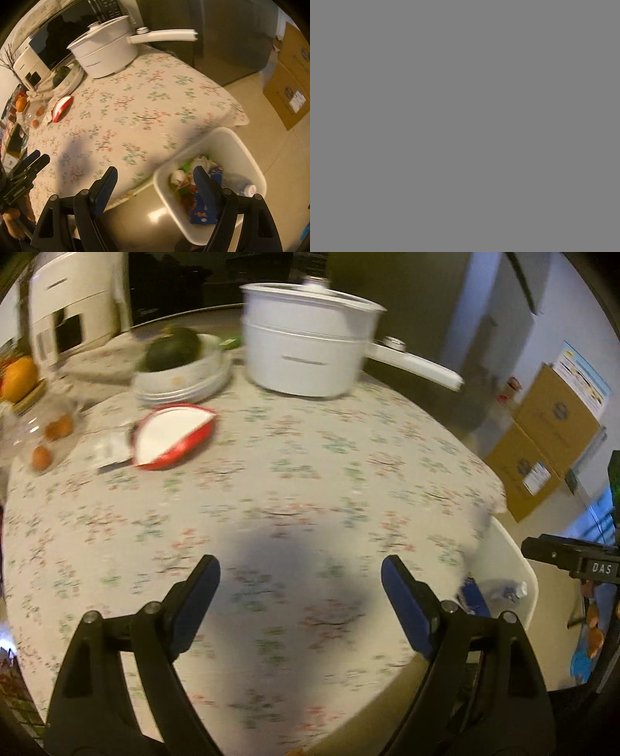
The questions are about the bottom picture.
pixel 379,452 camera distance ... 32cm
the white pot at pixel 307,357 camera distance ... 30cm
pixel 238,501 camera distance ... 24cm
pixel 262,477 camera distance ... 26cm
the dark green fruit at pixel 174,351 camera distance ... 26cm
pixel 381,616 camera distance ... 19cm
